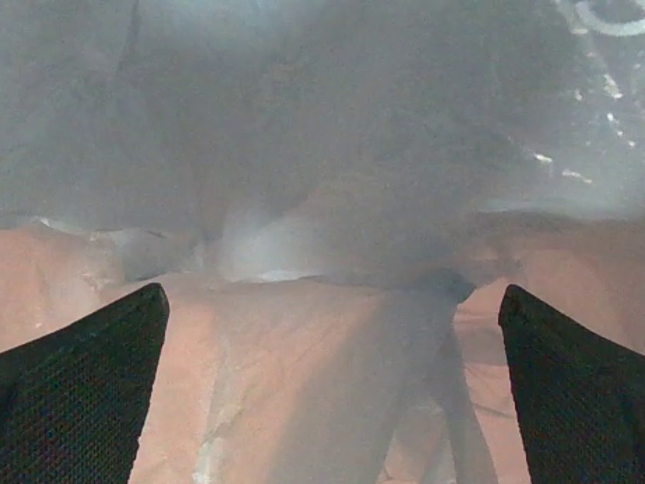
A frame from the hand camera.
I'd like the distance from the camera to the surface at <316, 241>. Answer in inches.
6 in
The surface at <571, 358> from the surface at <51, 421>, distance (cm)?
8 cm
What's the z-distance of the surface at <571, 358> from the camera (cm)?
10 cm
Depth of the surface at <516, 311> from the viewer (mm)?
129 mm
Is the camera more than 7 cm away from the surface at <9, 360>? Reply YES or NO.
YES
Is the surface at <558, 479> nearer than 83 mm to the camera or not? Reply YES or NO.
NO
